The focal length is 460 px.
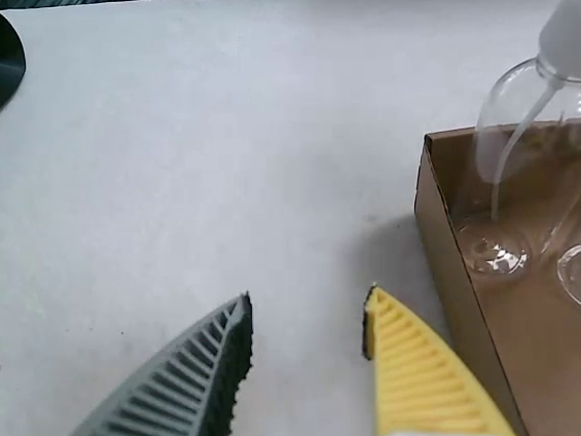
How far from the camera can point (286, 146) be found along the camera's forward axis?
0.996ft

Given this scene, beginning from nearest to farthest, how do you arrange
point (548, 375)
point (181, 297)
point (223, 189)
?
point (548, 375) → point (181, 297) → point (223, 189)

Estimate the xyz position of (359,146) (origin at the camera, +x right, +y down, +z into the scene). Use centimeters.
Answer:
(4.4, -4.6, 29.8)

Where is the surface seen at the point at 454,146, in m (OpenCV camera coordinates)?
(0.072, -0.032, 0.207)

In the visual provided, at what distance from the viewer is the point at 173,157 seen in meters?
0.306

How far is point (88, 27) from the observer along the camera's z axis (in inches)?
16.80

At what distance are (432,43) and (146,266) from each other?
0.272 m

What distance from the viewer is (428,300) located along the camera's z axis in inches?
8.84

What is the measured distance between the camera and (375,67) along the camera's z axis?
13.76 inches

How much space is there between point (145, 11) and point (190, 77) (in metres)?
0.125

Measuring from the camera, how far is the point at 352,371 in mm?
206

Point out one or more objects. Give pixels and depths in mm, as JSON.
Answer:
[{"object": "capped bottle", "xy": [524, 148], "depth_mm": 164}]

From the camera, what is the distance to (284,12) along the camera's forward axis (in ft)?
1.352

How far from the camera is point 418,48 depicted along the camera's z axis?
36.1cm

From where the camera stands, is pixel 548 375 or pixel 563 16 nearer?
pixel 563 16

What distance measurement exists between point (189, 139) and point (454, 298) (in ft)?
0.668

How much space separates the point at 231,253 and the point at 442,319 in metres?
0.112

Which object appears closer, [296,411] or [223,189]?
[296,411]
